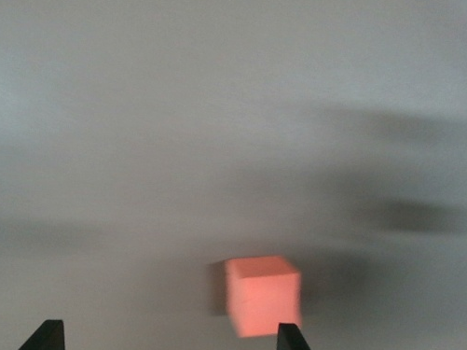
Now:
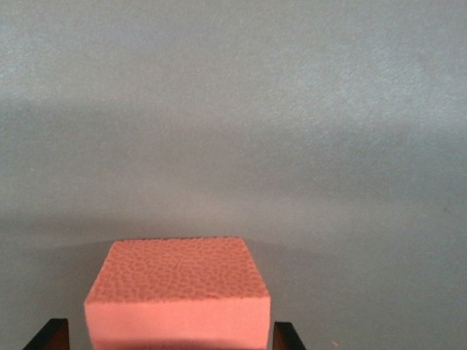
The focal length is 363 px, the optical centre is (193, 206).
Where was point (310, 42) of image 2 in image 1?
[305, 185]
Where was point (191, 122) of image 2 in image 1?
[261, 213]
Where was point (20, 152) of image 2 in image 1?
[194, 223]
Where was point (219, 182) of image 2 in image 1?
[270, 236]
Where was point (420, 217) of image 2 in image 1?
[347, 250]
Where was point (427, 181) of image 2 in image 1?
[349, 236]
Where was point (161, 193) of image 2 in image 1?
[247, 240]
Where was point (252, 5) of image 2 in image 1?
[285, 172]
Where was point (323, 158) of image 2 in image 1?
[310, 227]
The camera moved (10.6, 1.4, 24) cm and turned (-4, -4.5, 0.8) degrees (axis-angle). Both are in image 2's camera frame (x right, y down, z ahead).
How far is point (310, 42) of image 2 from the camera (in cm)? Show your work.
Same point in image 1: (305, 185)
Lens distortion: small
Without the rotation = (305, 185) rotated by (4, 4.5, -0.8) degrees = (337, 157)
Disparity in y = 157 - 42 = 115 px
Pixels from centre = 157 - 206 = -49 px
Depth = (focal length * move down - pixels from centre * move ahead) / disparity = (363 * 1.4 - (-49) * 24) / 115 = (508.2 - (-1176)) / 115 = 1684.2 / 115 = 14.6 cm
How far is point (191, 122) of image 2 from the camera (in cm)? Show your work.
Same point in image 1: (261, 213)
Lens distortion: small
Without the rotation = (261, 213) rotated by (4, 4.5, -0.8) degrees = (291, 186)
Disparity in x = 291 - 191 = 100 px
Pixels from centre = 291 - 193 = 98 px
Depth = (focal length * move right - pixels from centre * move ahead) / disparity = (363 * 10.6 - 98 * 24) / 100 = (3847.8 - 2352) / 100 = 1495.8 / 100 = 15.0 cm
